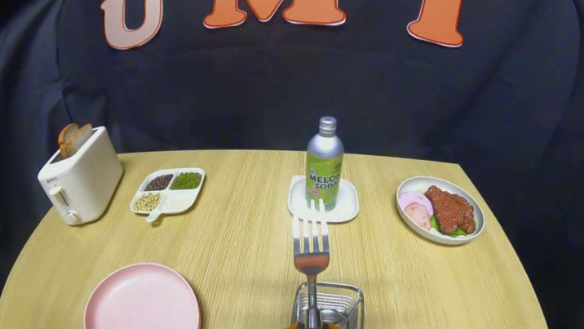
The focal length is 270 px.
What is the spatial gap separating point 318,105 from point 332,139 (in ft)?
1.030

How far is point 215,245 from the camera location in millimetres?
432

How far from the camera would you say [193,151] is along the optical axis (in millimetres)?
746

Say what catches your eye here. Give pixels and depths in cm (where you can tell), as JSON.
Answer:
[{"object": "metal fork", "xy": [311, 243]}, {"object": "white toaster", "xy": [80, 176]}, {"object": "pink plate", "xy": [142, 318], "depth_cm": 28.5}, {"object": "wire cutlery holder", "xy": [330, 306]}, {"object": "green soda bottle", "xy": [324, 166], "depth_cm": 43.0}, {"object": "white coaster", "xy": [346, 206], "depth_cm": 50.6}]

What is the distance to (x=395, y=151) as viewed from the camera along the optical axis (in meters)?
0.758

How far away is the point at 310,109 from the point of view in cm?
71.7

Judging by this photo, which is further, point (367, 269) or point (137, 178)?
point (137, 178)

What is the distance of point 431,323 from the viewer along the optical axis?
271 millimetres

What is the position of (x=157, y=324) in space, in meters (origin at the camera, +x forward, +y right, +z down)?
(0.280, -0.204, 0.245)

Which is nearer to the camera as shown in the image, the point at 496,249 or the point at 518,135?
the point at 496,249

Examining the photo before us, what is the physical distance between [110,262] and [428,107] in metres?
0.846

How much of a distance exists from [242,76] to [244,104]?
0.098 m

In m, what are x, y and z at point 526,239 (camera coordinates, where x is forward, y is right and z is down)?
(0.613, 0.796, 0.239)

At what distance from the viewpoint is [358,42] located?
578mm

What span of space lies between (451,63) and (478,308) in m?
0.639

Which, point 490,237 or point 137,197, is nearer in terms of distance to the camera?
point 490,237

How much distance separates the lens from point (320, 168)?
1.427ft

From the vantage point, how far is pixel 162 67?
0.680 m
